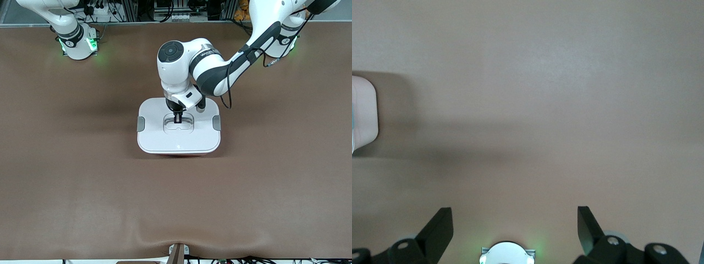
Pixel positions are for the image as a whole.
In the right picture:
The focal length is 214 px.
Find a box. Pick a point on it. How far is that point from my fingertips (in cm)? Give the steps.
Where the fingertips would meet: pixel (515, 210), depth: about 16.4 cm
Box: pixel (363, 113), depth: about 55.2 cm
Forward = object depth - fingertip depth = 55.2 - 16.4 = 38.8 cm
Right of the fingertips: about -42.3 cm
Down from the fingertips: about -11.0 cm
Straight-line distance = sqrt(forward^2 + right^2 + down^2) = sqrt(38.8^2 + (-42.3)^2 + (-11.0)^2) = 58.4 cm
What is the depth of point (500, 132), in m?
0.648
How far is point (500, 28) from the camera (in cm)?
58.8
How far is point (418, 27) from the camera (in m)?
0.587
